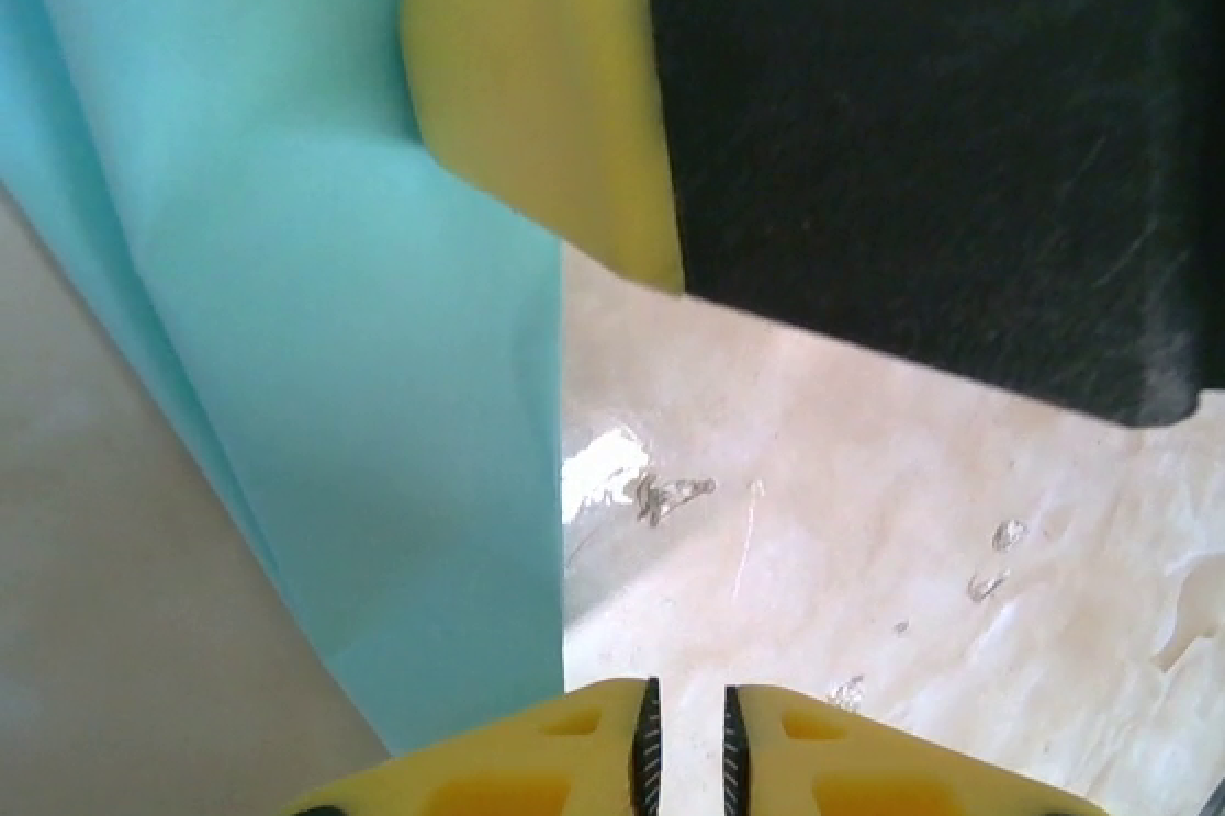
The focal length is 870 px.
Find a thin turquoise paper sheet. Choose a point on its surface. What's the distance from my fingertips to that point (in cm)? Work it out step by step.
Where the fingertips would meet: at (695, 723), depth ≈ 9.4 cm
Thin turquoise paper sheet: at (339, 319), depth ≈ 8.6 cm
Forward = object depth − fingertip depth = 8.6 − 9.4 = -0.8 cm
Right of the fingertips ≈ -3.6 cm
Down from the fingertips ≈ -4.3 cm
Distance = √(forward² + right² + down²) = √((-0.8)² + (-3.6)² + (-4.3)²) = 5.7 cm
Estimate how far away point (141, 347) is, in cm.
7.6
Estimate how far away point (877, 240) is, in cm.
5.5
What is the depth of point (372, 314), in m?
0.087
